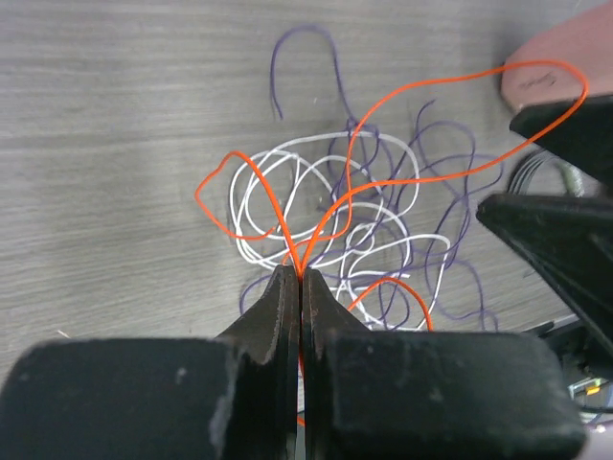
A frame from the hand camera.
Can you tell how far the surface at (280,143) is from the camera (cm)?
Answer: About 28.8 cm from the camera.
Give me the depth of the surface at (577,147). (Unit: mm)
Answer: Approximately 180 mm.
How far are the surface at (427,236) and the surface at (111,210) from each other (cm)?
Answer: It's about 26.1 cm.
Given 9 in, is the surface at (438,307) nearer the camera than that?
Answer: no
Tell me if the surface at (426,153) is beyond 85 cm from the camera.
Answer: no
